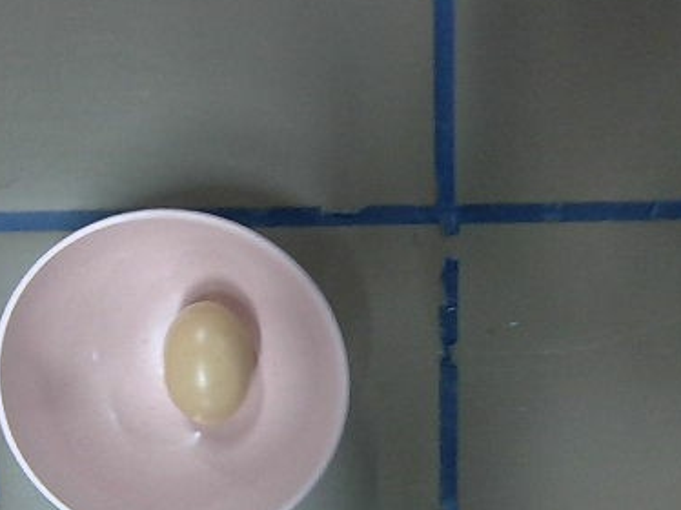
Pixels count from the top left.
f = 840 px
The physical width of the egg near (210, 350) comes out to 4 centimetres.
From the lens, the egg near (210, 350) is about 39 centimetres away.
